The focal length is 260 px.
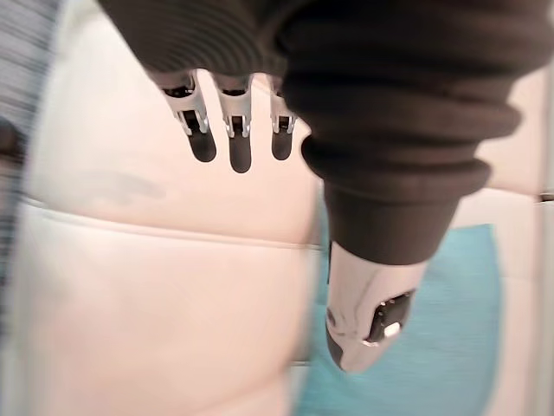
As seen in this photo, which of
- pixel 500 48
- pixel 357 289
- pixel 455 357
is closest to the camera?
pixel 500 48

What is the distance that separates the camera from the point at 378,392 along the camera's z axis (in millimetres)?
356

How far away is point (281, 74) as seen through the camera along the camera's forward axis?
6.5cm

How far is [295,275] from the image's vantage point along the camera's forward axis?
0.41m

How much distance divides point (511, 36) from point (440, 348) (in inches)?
17.74

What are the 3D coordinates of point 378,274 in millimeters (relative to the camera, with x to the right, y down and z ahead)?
(22, 14, 61)

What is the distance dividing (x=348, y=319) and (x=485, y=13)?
7.0 cm

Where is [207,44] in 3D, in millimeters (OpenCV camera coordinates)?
(-19, -43, 66)

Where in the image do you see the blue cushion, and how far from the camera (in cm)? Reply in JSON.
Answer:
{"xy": [432, 347], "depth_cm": 37.6}

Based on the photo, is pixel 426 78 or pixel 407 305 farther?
pixel 407 305

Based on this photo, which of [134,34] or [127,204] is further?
[127,204]

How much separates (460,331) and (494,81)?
46.6 centimetres

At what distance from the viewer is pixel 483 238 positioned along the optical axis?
1.608 ft

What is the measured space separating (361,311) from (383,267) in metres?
0.02

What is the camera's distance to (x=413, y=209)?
52 millimetres

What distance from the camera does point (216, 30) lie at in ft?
0.20

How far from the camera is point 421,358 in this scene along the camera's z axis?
37.0 centimetres

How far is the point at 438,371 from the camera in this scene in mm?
379
